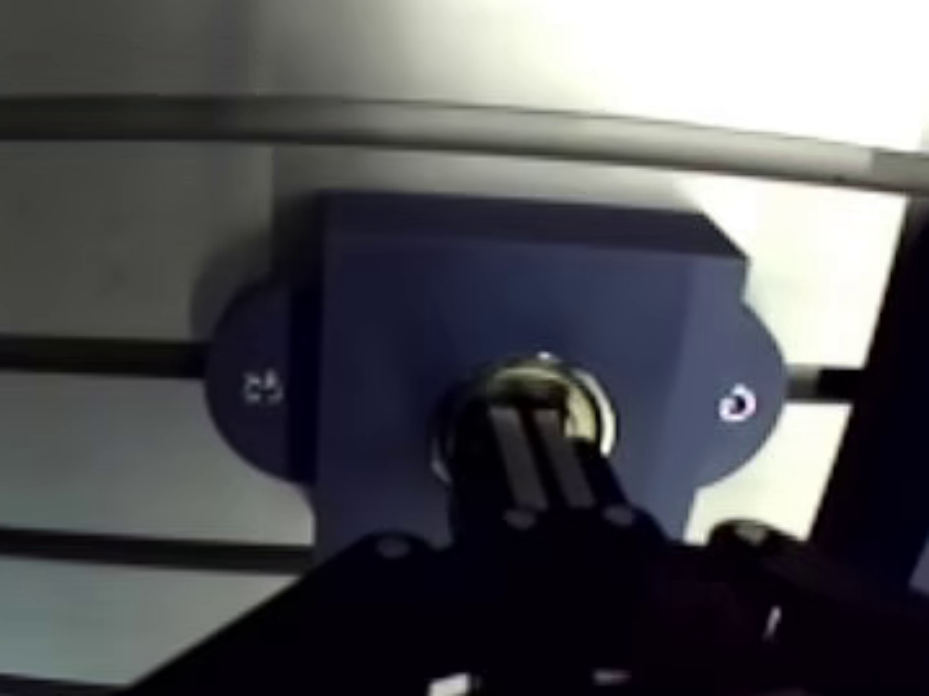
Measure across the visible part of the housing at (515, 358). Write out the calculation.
True span ≈ 11.4 cm
Edges: (204, 385), (771, 336)
Apparent span = √((771 − 204)² + (385 − 336)²) = 569 px
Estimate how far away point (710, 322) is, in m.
0.17
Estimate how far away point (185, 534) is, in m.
0.22
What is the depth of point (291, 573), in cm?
22.6
